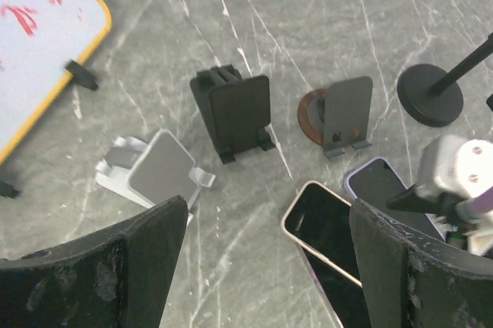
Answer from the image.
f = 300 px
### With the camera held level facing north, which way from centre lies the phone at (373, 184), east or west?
east

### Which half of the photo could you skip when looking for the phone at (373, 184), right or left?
left

